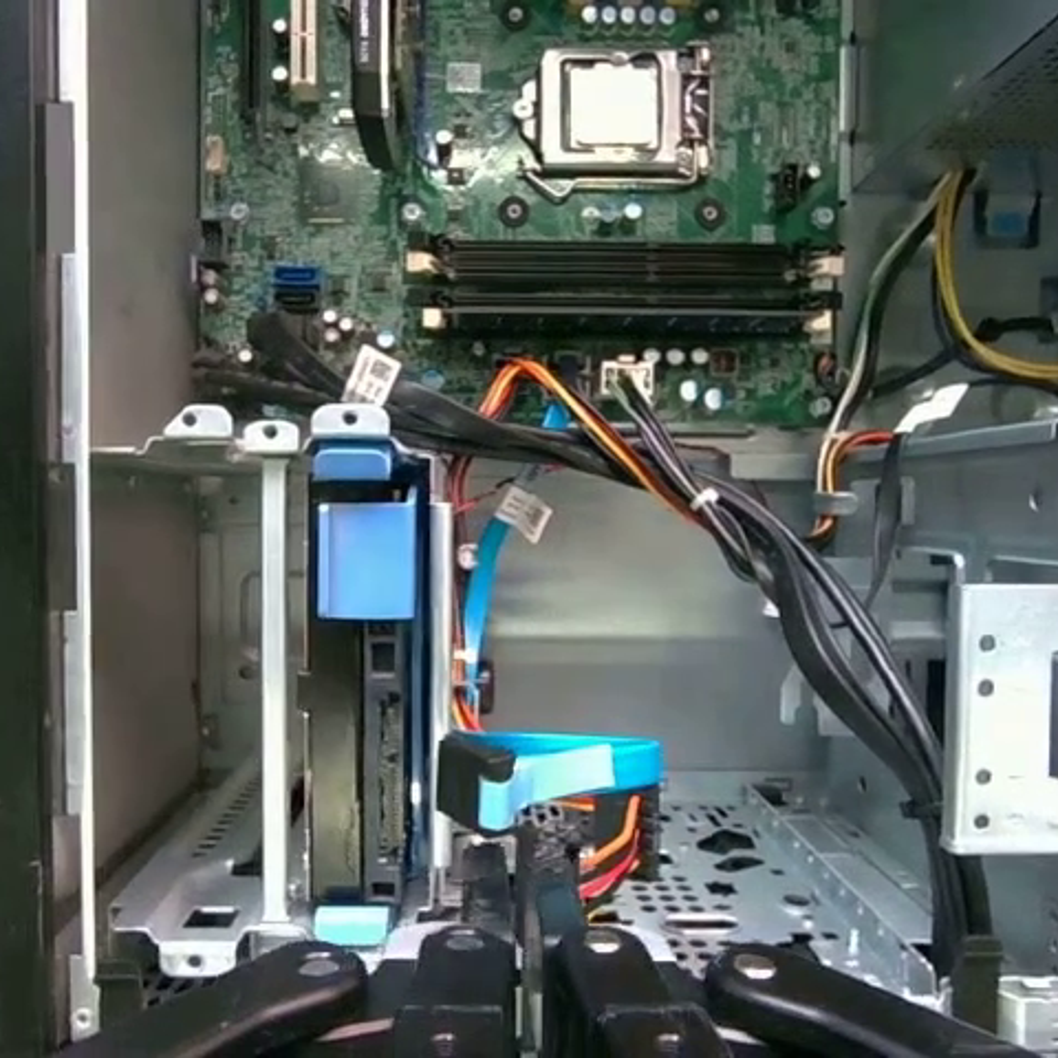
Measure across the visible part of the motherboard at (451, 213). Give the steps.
Real size ≈ 24.3 cm
Endpoints: (201, 213), (838, 213)
Size in pixels = 838 − 201 = 637 px
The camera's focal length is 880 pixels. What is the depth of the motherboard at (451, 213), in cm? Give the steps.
Distance from the camera = focal length × real size ÷ size in pixels = 880 × 24.3 ÷ 637 = 33.6 cm
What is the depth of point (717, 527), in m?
0.277
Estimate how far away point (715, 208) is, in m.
0.331
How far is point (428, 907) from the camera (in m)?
0.211
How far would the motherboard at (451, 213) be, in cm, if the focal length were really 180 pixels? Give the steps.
Distance from the camera = focal length × real size ÷ size in pixels = 180 × 24.3 ÷ 637 = 6.9 cm
